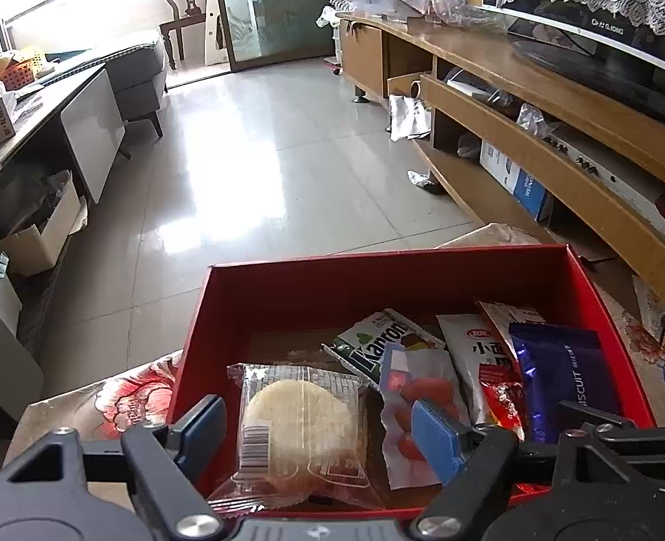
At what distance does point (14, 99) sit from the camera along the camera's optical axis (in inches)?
29.70

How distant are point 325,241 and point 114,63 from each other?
108.4 cm

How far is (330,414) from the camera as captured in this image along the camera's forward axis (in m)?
0.193

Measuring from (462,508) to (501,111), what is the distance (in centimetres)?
68.9

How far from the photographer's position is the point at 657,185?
38.5 cm

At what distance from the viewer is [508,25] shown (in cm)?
91.0

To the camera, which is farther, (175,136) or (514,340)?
(175,136)

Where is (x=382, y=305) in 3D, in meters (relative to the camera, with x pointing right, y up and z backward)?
(0.038, -0.026, -0.307)

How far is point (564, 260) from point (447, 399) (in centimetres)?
14.4

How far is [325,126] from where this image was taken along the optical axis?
1386 millimetres

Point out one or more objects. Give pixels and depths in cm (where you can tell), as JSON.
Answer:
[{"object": "clear-wrapped round cake", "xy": [295, 416]}, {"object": "floral cloth", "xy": [126, 400], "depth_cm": 28.3}, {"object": "blue wafer biscuit bag", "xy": [568, 384], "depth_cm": 20.1}, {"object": "tiled floor", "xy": [259, 173], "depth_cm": 113.6}, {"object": "red box", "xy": [386, 270], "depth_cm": 29.2}, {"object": "sausage pack", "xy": [428, 389]}]

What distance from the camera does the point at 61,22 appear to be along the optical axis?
234.1cm

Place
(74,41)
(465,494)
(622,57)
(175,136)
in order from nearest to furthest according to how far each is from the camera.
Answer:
(465,494) < (622,57) < (175,136) < (74,41)

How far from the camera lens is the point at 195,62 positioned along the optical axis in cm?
272.9

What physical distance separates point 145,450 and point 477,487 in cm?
7.3

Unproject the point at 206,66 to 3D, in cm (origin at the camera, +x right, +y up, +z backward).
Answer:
(-85.7, 144.3, -252.2)

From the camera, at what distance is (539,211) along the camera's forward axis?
0.657 m

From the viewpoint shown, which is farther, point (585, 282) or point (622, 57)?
point (622, 57)
